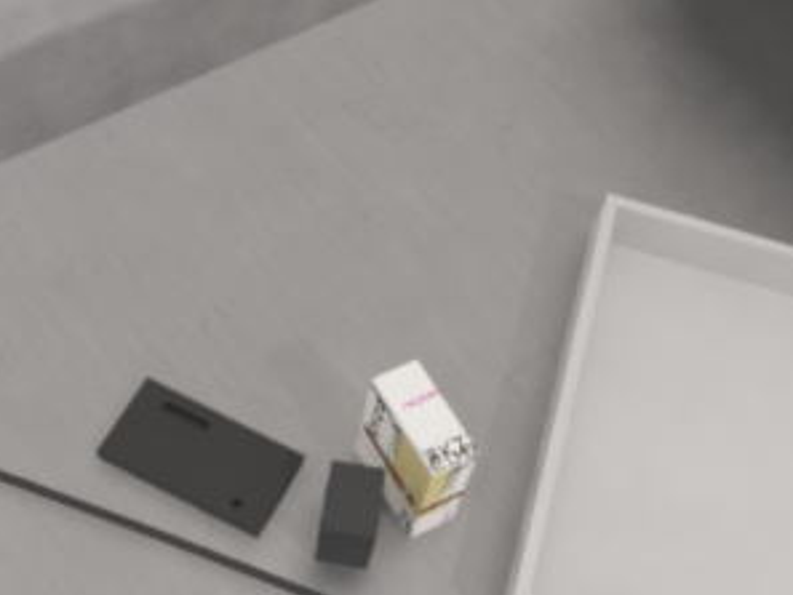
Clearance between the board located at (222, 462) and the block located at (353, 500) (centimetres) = 1.8
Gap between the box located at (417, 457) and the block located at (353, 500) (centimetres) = 0.5
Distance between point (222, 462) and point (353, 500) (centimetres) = 7.9
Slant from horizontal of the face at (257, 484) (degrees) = 0
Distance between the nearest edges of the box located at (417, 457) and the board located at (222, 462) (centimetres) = 2.9
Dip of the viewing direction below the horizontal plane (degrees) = 55
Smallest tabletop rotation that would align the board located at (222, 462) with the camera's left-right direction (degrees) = 25
